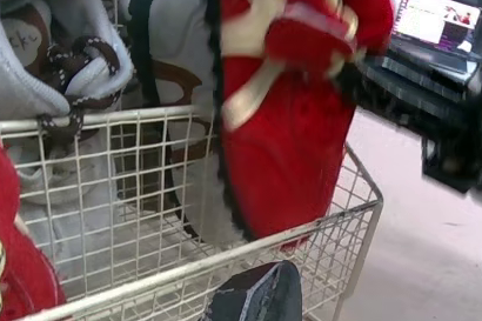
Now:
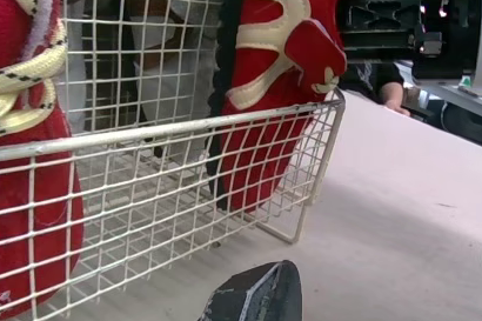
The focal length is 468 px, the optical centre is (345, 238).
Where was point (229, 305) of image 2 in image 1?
on the gripper
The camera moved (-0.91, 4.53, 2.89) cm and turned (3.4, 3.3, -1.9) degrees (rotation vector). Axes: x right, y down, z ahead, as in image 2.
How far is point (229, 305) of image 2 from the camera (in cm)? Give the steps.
Same point in image 1: it moves with the camera, so can't triangulate
Depth by eye ≈ 7.2 cm
